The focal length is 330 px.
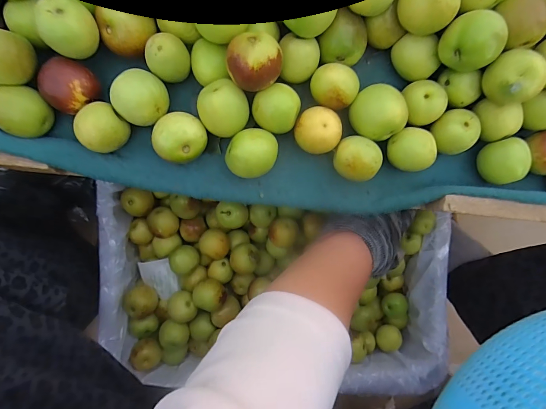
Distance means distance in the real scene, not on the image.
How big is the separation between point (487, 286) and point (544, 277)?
0.06 metres

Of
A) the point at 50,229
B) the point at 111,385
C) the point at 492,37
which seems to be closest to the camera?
the point at 492,37

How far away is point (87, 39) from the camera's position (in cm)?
22.3

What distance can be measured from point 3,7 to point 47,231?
24.2cm

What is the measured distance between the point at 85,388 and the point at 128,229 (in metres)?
0.20

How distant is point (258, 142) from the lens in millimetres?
236

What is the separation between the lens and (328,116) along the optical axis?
0.24 m

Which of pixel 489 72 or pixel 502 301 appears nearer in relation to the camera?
pixel 489 72

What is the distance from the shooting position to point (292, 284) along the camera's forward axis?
0.826ft

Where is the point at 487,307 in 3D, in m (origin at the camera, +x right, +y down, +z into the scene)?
(0.276, 0.132, 0.429)

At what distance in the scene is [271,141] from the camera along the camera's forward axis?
9.58 inches

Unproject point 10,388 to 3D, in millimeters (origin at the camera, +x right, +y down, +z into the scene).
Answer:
(-156, 110, 200)

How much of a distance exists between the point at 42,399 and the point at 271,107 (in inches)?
9.70

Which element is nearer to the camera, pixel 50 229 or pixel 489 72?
pixel 489 72

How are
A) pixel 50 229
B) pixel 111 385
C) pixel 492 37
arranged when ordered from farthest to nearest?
pixel 50 229
pixel 111 385
pixel 492 37

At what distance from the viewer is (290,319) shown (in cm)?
17.9

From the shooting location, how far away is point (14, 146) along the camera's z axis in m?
0.24

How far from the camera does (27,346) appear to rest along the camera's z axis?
0.22m

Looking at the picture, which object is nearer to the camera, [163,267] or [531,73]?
[531,73]

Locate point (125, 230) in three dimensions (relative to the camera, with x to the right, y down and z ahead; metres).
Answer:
(-0.175, 0.031, 0.395)

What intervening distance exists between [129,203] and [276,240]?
0.571 ft

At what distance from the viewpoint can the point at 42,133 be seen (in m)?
0.24

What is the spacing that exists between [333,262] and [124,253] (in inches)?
10.05
